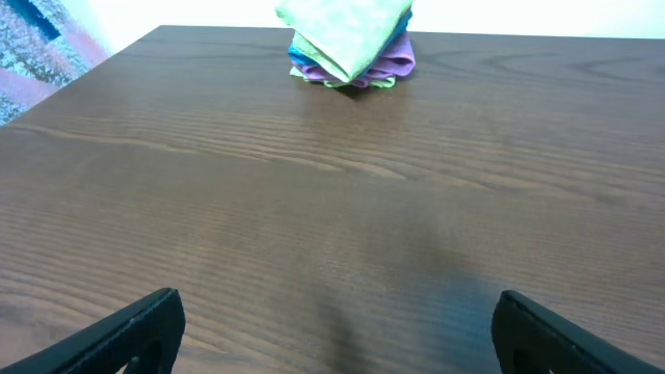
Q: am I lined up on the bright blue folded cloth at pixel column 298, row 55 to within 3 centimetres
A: no
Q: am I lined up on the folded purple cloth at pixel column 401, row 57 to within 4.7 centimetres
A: no
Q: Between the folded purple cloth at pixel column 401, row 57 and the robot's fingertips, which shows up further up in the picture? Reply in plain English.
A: The folded purple cloth at pixel column 401, row 57 is further up in the picture.
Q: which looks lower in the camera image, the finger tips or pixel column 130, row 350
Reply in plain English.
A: Pixel column 130, row 350 is lower in the camera image.
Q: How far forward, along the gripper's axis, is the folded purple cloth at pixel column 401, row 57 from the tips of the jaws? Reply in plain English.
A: About 38.0 centimetres along the axis.
